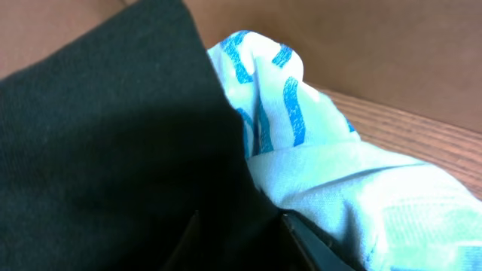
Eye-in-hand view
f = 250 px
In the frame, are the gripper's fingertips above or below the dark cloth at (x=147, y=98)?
The gripper's fingertips appear below the dark cloth at (x=147, y=98) in the frame.
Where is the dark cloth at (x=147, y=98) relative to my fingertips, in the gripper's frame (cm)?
It's 3.6 cm left, 4.3 cm up and 2.2 cm forward in the gripper's frame.
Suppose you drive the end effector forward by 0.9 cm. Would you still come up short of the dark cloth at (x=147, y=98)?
yes
